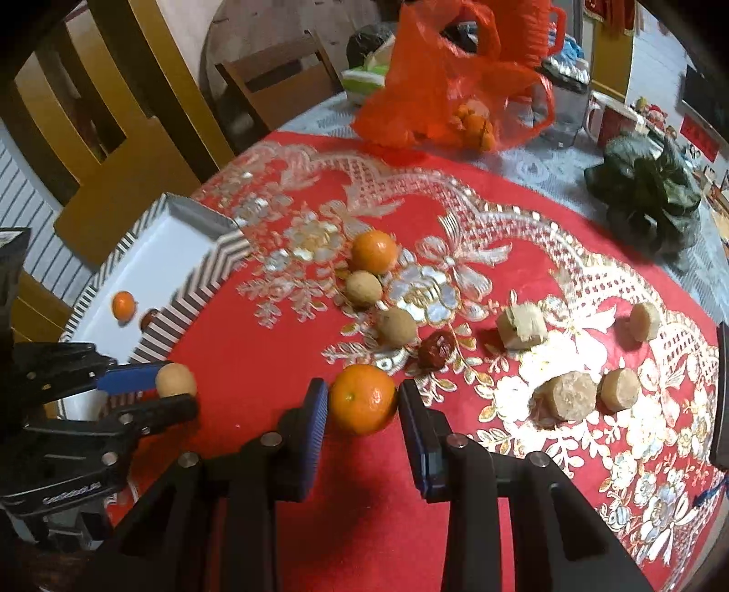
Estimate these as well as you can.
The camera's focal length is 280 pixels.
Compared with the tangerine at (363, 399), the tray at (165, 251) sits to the left in the photo.
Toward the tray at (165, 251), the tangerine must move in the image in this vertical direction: up.
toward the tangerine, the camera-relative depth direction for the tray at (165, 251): closer
